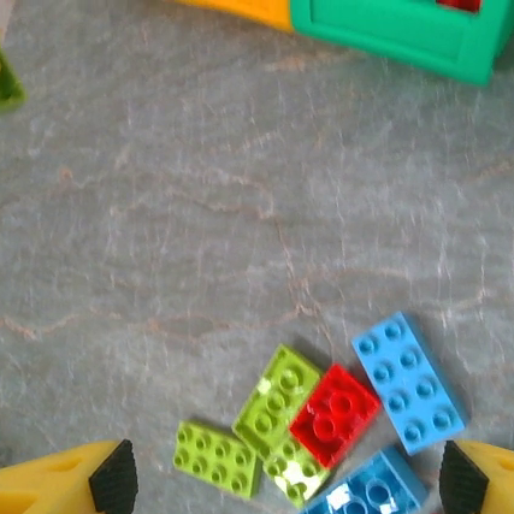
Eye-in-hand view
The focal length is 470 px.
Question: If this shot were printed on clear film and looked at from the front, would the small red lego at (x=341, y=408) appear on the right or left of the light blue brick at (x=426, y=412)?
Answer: left

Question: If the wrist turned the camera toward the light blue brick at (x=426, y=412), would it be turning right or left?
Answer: right

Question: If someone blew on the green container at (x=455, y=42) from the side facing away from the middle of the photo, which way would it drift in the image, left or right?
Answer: left

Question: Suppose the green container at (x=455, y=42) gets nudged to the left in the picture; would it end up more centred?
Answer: yes

